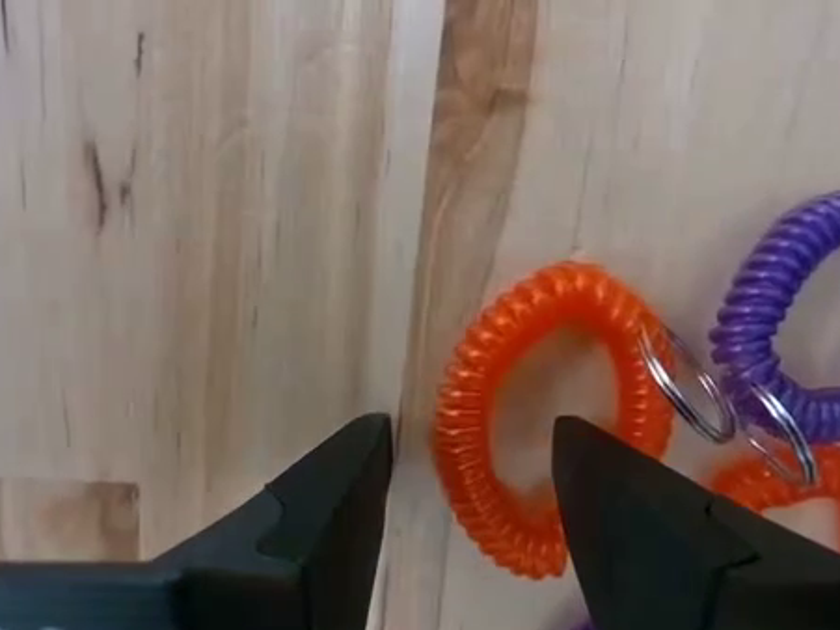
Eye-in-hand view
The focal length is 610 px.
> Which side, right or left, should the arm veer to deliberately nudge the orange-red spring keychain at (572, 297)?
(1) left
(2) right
2
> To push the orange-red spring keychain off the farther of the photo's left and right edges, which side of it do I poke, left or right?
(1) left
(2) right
2
